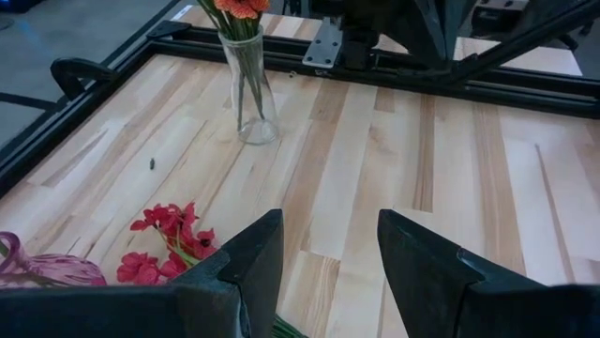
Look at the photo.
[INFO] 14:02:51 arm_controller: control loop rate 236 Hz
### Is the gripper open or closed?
The gripper is open.

### Measure the straight-line distance from the blossoms at 169,246 to the surface at 30,253. Measure in meters.
Roughly 0.16 meters

### Order the blossoms at 169,246 and the surface at 538,118 by distance to the camera: which is closest?
The blossoms at 169,246

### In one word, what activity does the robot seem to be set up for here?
Flower-arranging

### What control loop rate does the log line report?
236 Hz

### Compare the depth of the surface at 337,110 and the surface at 246,83. Which is farther?
The surface at 337,110

### Would the surface at 447,52 be farther from the viewpoint than the surface at 30,253? Return a boolean.
False

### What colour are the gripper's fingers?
Black

